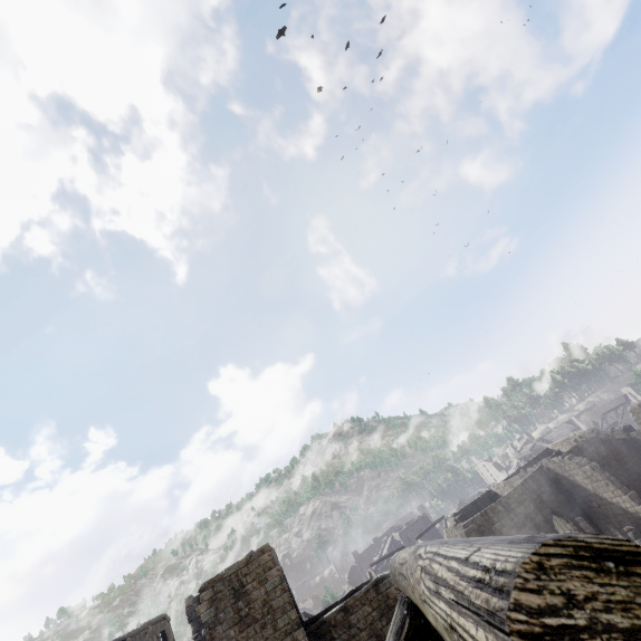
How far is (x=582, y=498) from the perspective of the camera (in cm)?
3076

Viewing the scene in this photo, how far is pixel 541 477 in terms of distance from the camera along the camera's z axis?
107 feet

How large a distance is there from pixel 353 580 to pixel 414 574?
84.1 meters

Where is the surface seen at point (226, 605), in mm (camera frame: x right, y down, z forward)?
(-5106, 15179, 19472)

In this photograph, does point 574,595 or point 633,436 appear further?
point 633,436

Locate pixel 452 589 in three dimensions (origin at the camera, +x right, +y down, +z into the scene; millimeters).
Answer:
(420, 857, 1194)

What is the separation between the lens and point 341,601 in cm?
2334

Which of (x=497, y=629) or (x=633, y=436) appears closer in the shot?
(x=497, y=629)

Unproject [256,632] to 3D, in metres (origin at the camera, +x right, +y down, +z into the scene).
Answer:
(-3.39, 16.08, 18.96)

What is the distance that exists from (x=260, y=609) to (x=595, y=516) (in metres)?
27.5

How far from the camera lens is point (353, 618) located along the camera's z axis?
20447 mm

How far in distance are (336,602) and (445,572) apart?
2761 centimetres

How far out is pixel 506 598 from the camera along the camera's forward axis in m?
0.79

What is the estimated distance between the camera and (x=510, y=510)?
101ft

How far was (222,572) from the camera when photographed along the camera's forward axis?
66.5ft

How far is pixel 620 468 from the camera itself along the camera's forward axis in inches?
1327

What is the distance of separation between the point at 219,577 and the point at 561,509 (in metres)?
27.9

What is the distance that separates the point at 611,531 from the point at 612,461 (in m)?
6.98

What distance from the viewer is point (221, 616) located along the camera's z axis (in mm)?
19197

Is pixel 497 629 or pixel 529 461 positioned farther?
pixel 529 461

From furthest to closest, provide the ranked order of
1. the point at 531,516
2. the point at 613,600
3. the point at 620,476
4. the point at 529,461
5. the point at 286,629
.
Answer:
the point at 529,461 → the point at 620,476 → the point at 531,516 → the point at 286,629 → the point at 613,600

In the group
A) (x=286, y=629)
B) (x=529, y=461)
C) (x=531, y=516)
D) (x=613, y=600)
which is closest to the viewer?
(x=613, y=600)

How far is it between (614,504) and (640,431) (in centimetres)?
1004
